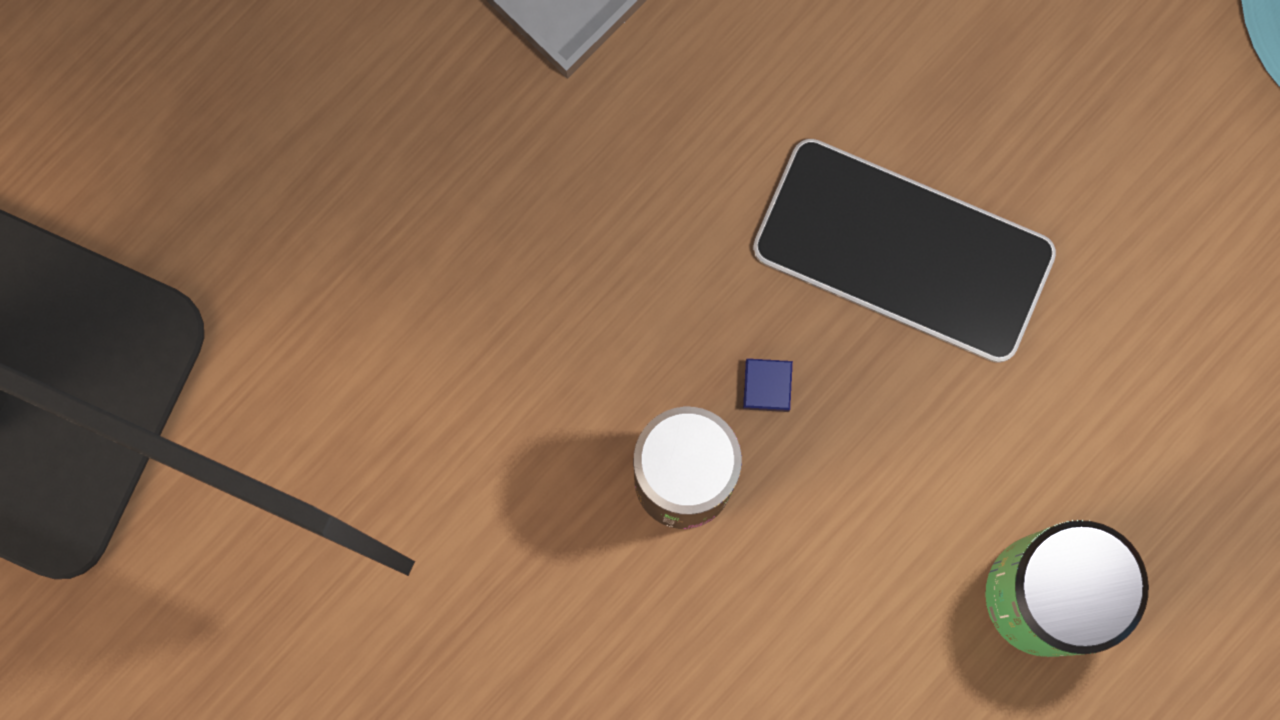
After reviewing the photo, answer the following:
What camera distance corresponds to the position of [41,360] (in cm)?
143.0

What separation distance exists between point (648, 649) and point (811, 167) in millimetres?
276

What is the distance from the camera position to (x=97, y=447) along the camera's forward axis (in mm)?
1424

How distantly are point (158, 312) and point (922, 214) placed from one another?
0.418 m

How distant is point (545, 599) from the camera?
4.672 ft

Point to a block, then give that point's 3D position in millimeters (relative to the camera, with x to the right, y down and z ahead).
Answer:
(767, 385), at (69, 14, 1425)

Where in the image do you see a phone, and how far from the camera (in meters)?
(904, 250), 1.439 meters

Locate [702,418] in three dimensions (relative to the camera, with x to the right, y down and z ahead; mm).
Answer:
(31, 29, 1301)

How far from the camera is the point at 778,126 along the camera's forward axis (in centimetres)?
145.6

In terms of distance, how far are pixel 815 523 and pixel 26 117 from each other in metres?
0.486

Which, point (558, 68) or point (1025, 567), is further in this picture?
point (558, 68)

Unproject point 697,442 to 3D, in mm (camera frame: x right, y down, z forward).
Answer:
(28, 40, 1300)

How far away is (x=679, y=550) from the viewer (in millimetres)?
1427

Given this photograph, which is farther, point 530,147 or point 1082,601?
point 530,147

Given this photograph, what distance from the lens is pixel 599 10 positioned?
146.1 cm

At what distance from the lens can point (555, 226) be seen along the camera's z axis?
1.449 m

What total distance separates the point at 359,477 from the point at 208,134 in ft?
0.680

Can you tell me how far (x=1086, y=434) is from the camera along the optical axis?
143.5 centimetres
